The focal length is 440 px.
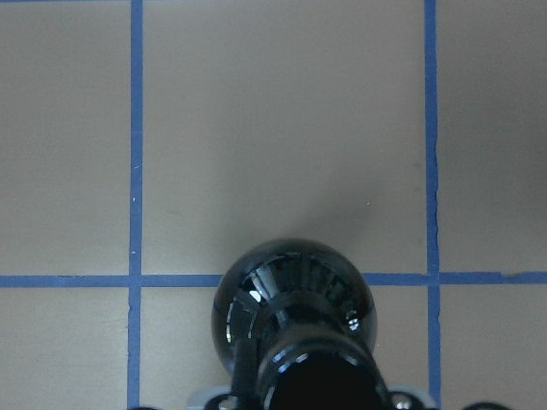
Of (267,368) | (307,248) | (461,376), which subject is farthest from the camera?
(461,376)

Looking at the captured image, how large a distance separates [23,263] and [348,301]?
0.299 m

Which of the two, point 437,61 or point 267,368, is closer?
point 267,368

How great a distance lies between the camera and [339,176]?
1.197 feet

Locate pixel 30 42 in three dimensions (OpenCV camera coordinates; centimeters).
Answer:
(-20.5, -13.7, 37.0)

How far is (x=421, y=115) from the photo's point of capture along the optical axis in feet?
1.204

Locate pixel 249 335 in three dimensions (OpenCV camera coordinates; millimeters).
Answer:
(-9, 50, 169)

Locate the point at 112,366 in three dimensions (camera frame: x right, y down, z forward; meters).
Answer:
(-0.130, 0.131, 0.359)

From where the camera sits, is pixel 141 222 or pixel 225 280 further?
pixel 141 222

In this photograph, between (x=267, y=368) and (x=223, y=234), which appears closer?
(x=267, y=368)

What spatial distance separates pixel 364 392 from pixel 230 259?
0.249 meters

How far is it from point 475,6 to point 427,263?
8.57 inches

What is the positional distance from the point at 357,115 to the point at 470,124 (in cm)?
9.3

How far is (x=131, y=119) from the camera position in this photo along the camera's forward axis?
36.7cm

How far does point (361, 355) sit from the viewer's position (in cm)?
12.0

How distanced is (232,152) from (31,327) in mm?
218

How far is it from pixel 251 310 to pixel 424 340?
0.236 m

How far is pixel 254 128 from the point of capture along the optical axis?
0.367 metres

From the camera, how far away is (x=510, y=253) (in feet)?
1.188

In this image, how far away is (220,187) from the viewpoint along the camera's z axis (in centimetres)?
36.5

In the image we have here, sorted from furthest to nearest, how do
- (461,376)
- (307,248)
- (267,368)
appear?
(461,376), (307,248), (267,368)

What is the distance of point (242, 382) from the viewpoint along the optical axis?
0.128 meters

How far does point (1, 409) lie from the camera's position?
14.07 inches
